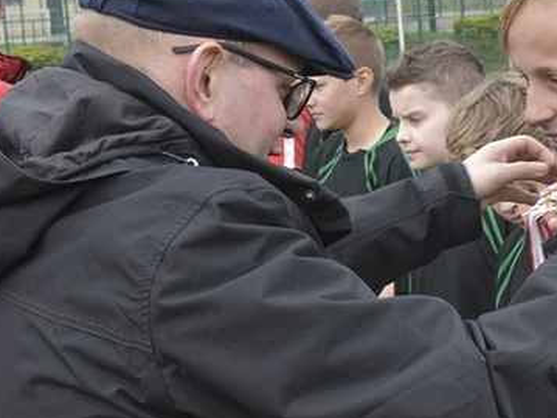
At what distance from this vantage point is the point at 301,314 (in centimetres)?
151

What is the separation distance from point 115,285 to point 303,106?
486 mm

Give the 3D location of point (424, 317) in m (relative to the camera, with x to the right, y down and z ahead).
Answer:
(0.19, 0.14, 1.58)

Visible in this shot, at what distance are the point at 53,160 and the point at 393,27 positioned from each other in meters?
27.0

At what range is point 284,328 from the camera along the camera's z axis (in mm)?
1508

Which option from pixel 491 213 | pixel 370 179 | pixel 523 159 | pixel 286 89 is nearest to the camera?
pixel 286 89

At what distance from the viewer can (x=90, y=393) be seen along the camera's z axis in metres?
1.62

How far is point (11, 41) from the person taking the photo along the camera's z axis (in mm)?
36637

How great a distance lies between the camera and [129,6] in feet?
5.80

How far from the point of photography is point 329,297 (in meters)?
1.55

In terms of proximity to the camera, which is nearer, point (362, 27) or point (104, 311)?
point (104, 311)

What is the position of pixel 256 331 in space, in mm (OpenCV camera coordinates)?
(-27, 151, 1508)

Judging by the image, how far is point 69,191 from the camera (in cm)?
164

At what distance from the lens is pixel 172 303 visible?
5.01 ft

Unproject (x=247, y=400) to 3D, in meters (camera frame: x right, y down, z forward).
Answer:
(-0.04, 0.24, 1.52)

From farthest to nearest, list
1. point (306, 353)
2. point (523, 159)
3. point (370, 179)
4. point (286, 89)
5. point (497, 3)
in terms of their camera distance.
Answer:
1. point (497, 3)
2. point (370, 179)
3. point (523, 159)
4. point (286, 89)
5. point (306, 353)

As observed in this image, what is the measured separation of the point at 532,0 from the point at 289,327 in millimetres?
867

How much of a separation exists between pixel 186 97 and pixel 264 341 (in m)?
0.44

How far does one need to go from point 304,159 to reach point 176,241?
13.3ft

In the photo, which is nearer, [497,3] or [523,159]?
[523,159]

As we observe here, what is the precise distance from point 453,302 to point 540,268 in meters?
2.22

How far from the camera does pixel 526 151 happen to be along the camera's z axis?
2203mm
